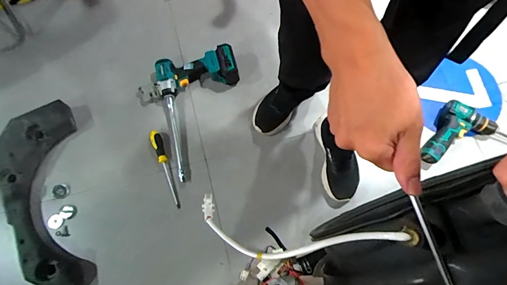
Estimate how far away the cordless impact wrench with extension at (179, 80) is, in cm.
96.8
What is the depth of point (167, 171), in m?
0.930
